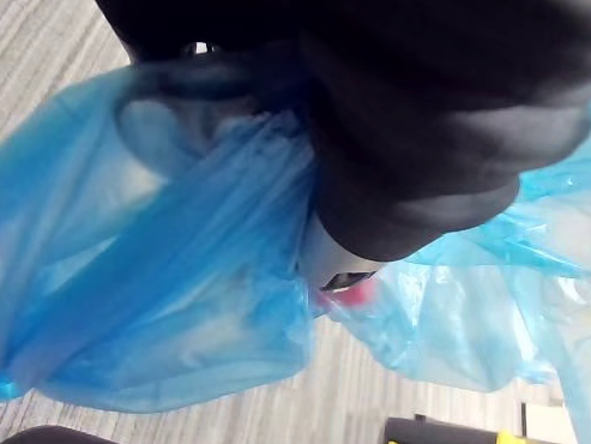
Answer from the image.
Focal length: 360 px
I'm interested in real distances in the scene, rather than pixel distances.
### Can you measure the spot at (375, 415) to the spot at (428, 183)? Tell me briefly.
I'd say 129.8 centimetres.

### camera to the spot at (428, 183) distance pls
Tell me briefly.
7.3 centimetres or so.

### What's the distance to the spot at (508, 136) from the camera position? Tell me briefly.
6.4 centimetres or so.

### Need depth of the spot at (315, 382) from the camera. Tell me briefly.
The camera is 98.6 centimetres from the spot at (315, 382).

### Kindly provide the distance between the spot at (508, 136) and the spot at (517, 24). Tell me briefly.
It's about 2.4 centimetres.

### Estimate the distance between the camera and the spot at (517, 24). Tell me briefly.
Roughly 4.5 centimetres from the viewpoint.

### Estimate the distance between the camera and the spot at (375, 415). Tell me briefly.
Roughly 117.6 centimetres.

